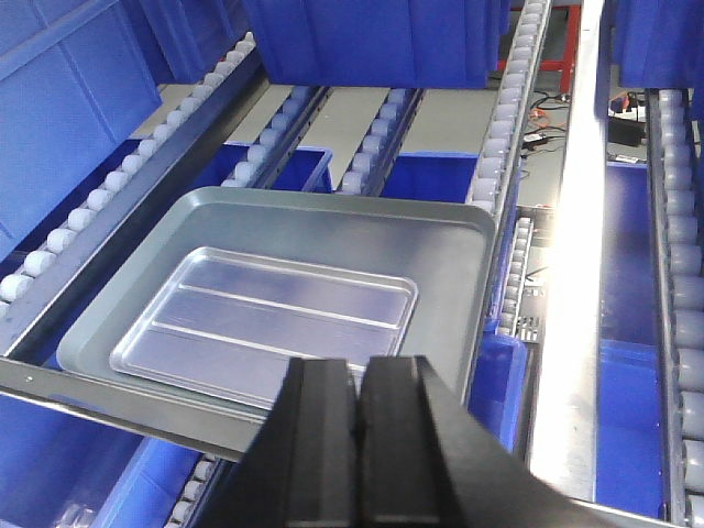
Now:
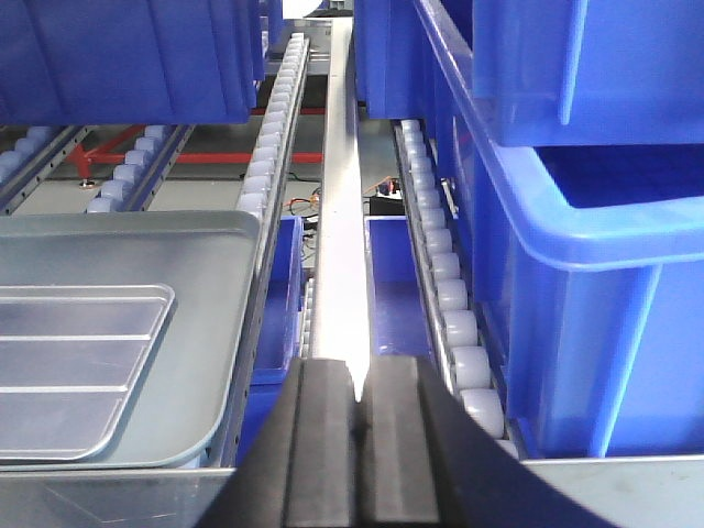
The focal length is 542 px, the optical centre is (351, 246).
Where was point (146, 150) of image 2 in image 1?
[390, 117]
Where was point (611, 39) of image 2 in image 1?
out of view
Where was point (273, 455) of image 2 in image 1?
on the gripper
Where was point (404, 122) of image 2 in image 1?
[663, 91]
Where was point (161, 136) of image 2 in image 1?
[402, 101]
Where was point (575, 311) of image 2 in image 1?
out of view
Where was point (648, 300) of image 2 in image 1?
out of view
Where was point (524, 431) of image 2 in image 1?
out of view
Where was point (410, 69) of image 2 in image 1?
[682, 38]
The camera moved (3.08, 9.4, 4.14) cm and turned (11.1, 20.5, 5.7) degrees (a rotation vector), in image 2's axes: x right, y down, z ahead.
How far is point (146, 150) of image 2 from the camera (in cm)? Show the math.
Same point in image 1: (390, 117)
Lens distortion: small
With the camera's turn undone = (390, 117) rotated by (-11.1, -20.5, -5.7) degrees = (185, 229)
Disparity in y = 229 - 150 = 79 px
Pixels from centre = 229 - 246 = -17 px
Depth = (focal length * move down - pixels from centre * move ahead) / disparity = (542 * 9.4 - (-17) * 4.14) / 79 = (5094.8 - (-70.38)) / 79 = 5165.18 / 79 = 65.4 cm
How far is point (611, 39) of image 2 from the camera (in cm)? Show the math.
Same point in image 1: out of view, so can't triangulate
Depth by eye: about 23.4 cm
